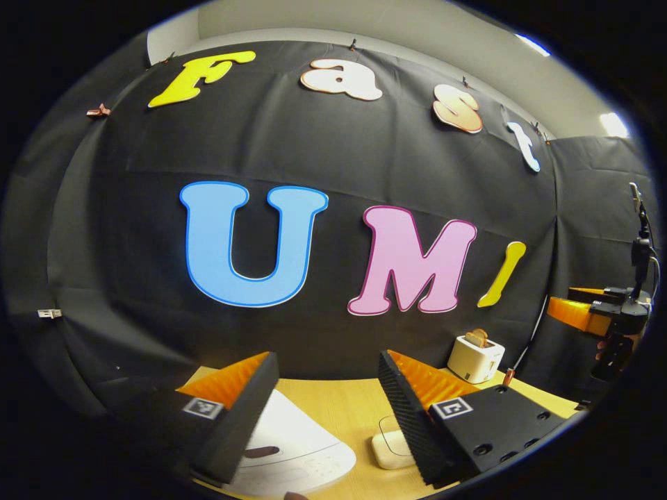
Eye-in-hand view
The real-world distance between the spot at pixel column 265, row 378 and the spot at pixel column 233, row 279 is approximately 42 centimeters.
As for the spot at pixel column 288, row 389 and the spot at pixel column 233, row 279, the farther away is the spot at pixel column 288, row 389.
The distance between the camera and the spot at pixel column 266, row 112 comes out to 44 centimeters.
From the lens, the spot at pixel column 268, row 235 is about 48 centimeters away.
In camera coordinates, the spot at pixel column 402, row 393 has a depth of 8 centimeters.
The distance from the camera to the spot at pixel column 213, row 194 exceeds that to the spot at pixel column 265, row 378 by 33 centimeters.
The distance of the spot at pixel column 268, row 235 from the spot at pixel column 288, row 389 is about 55 centimeters.
